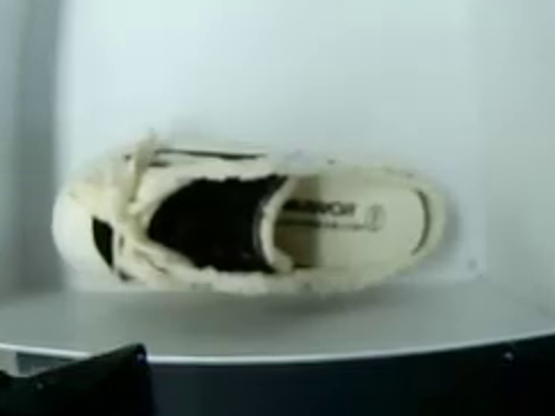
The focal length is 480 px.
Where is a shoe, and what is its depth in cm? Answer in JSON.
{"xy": [167, 218], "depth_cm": 28.2}
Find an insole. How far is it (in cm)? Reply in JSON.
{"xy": [346, 220], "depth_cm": 31.3}
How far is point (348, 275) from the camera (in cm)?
28.6
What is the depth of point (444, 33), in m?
0.342
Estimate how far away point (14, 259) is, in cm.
32.5
